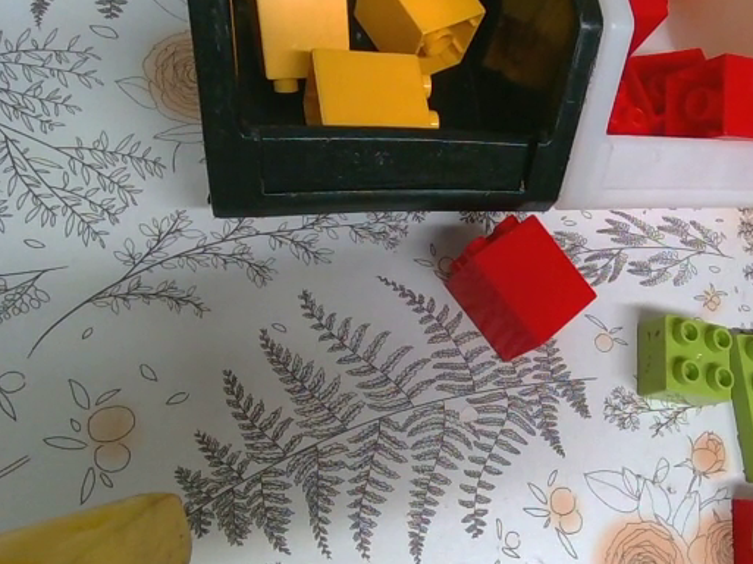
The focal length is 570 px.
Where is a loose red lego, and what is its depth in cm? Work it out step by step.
Location: (521, 284)
Opposite edges: (480, 237), (554, 334)
Apparent size = √((554 - 480)² + (334 - 237)²) = 122 px
Physical size ≈ 4.3 cm
Depth = focal length × physical size / apparent size = 570 × 4.3 / 122 = 20.1 cm
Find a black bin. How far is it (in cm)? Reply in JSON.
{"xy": [382, 166], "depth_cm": 18.5}
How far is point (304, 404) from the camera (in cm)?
19.4
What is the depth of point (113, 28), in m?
0.208
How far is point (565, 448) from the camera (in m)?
0.220
